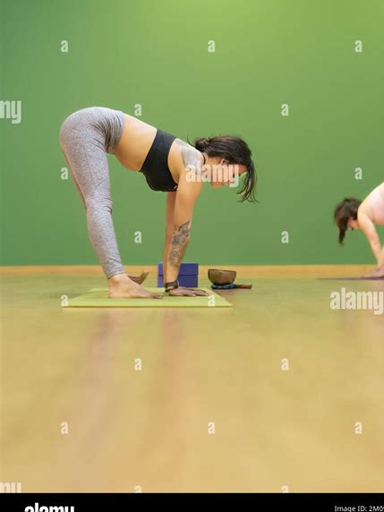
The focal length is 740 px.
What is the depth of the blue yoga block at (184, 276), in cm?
400.4
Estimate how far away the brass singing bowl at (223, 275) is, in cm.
377.9
